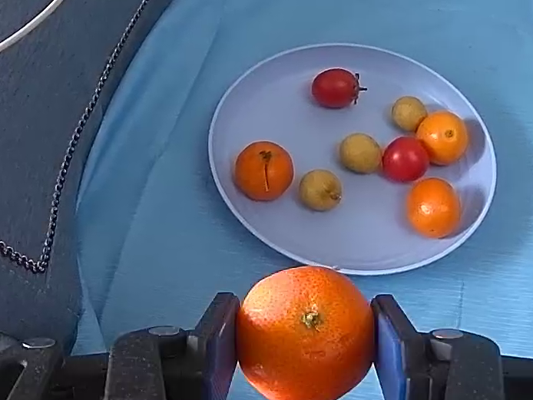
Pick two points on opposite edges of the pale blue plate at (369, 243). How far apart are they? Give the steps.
Physical span ≈ 19.2 cm
Opposite edges: (209, 125), (494, 192)
Span in pixels = √((494 − 209)² + (192 − 125)²) = 293 px
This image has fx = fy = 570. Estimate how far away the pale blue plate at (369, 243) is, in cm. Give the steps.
Distance from the camera = focal length × physical span / span in pixels = 570 × 19.2 / 293 = 37.4 cm
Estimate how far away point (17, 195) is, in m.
0.272
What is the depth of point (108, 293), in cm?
32.6
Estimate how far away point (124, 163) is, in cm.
38.0
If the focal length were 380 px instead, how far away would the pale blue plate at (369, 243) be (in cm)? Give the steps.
Distance from the camera = focal length × physical span / span in pixels = 380 × 19.2 / 293 = 24.9 cm
